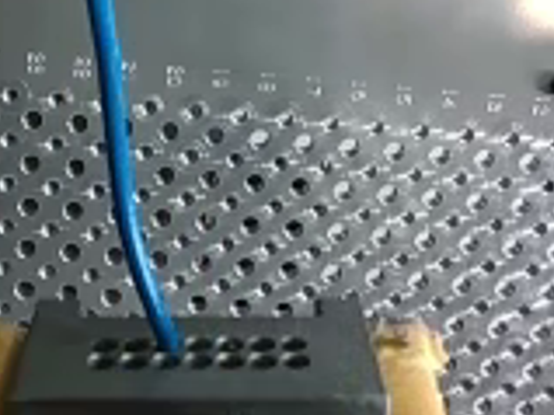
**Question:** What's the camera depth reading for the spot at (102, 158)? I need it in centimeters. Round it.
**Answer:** 46 cm

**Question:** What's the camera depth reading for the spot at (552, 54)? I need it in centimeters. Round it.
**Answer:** 46 cm

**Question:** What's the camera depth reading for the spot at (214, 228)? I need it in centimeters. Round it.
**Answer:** 47 cm

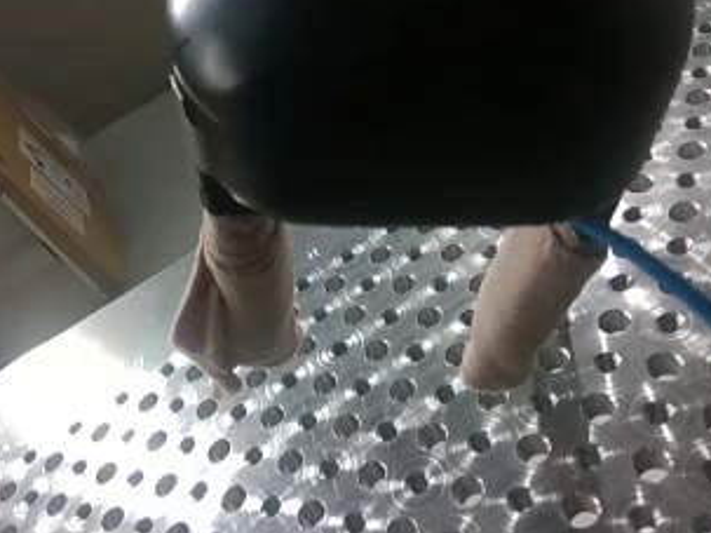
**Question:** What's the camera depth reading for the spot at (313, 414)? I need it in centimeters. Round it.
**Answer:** 22 cm

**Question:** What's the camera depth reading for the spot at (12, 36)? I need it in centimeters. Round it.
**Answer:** 203 cm

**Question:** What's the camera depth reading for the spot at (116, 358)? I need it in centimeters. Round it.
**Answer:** 28 cm

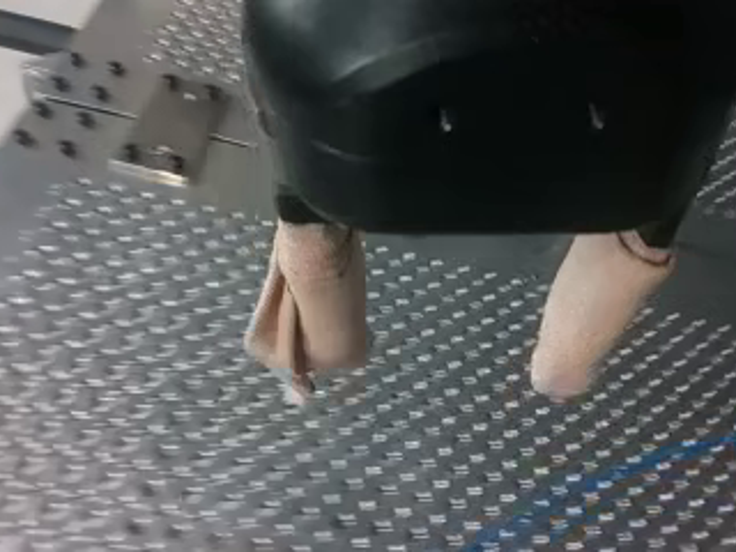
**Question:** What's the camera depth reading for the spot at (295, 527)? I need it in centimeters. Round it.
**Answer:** 36 cm

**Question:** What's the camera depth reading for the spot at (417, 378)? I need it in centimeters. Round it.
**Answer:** 43 cm

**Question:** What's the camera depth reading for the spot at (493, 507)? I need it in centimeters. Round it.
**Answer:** 39 cm

